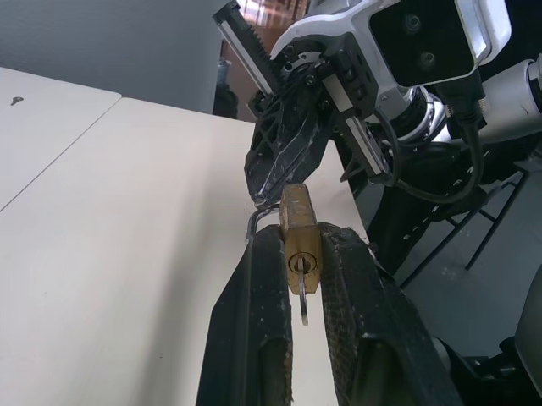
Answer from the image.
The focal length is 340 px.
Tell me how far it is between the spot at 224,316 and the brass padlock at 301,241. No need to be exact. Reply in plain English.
Between the spot at 224,316 and the brass padlock at 301,241, the distance is 32 mm.
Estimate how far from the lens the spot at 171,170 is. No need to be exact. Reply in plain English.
The camera sees the spot at 171,170 at a depth of 410 mm.
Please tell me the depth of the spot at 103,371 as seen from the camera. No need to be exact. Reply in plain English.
The range from the camera to the spot at 103,371 is 218 mm.
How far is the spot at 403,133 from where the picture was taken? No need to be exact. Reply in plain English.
The camera is separated from the spot at 403,133 by 287 mm.
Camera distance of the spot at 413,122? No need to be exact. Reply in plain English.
The distance between the lens and the spot at 413,122 is 281 mm.
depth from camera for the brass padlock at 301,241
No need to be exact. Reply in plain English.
The estimated depth of the brass padlock at 301,241 from the camera is 90 mm.
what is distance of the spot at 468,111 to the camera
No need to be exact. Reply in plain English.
In camera coordinates, the spot at 468,111 has a depth of 162 mm.
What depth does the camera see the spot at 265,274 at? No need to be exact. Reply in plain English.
The spot at 265,274 lies at roughly 72 mm from the camera.
